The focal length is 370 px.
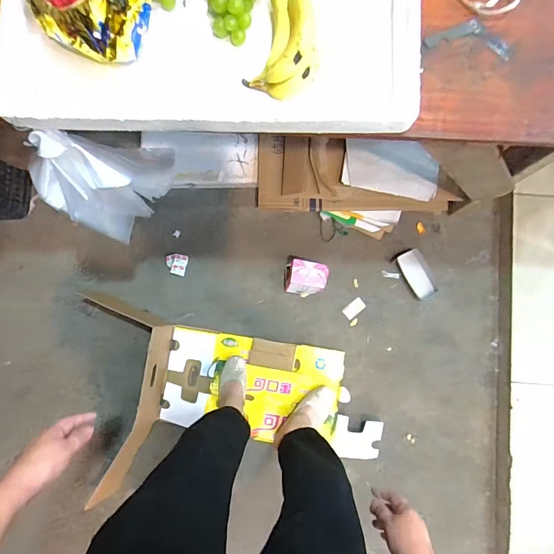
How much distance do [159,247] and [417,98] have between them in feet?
3.332

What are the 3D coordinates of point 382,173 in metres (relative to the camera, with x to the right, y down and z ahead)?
(0.335, -0.331, 1.188)

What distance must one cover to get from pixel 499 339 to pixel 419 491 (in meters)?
0.566

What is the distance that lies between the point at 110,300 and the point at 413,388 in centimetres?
109.1

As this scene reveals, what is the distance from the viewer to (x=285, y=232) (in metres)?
1.315

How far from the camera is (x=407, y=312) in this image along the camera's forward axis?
50.33 inches

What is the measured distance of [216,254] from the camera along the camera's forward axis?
4.342 ft

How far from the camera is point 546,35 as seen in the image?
22.31 inches

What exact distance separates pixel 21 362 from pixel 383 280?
136.8cm

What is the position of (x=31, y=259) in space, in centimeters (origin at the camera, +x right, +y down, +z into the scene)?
(-90.8, -6.7, 138.1)

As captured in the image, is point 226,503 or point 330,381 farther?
point 330,381

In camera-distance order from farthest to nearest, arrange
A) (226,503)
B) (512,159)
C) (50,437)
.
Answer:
(512,159), (226,503), (50,437)

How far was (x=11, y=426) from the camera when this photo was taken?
4.570 ft

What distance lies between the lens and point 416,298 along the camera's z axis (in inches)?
49.85

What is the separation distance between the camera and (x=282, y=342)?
1.254 meters

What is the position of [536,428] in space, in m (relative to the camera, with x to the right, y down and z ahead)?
(0.817, 0.479, 1.176)

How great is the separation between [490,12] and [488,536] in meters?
1.424

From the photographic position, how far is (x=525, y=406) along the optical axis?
3.876ft

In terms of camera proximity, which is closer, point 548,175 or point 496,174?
point 496,174

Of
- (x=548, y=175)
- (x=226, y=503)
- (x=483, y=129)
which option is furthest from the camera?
(x=548, y=175)

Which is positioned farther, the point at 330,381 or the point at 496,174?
the point at 330,381

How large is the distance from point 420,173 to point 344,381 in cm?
70.7

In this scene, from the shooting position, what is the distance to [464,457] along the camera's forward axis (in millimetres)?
1235
